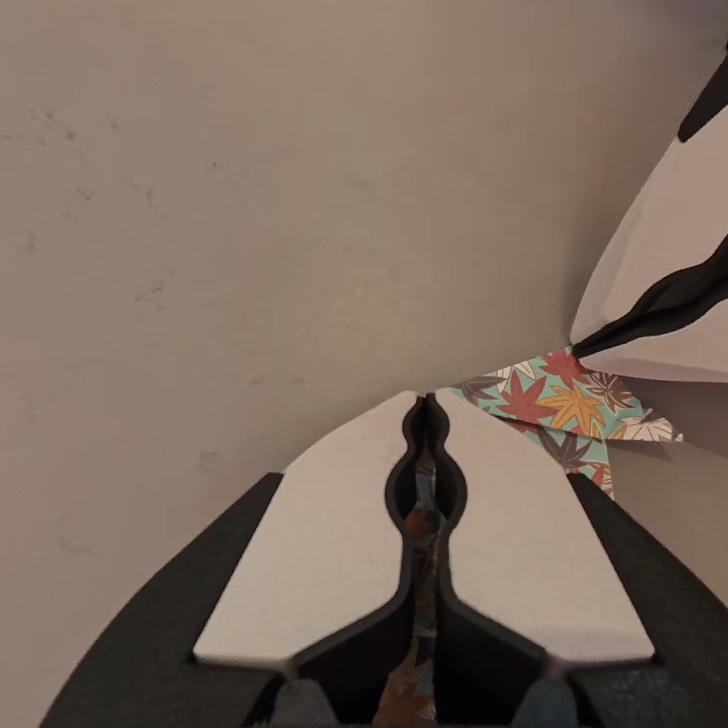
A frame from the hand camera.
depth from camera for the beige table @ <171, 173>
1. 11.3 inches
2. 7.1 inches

2. 7.1 inches

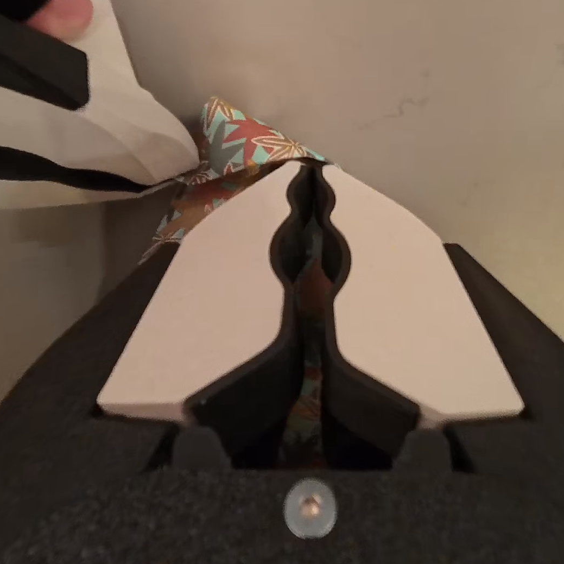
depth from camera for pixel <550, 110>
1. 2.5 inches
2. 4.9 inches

2. 4.9 inches

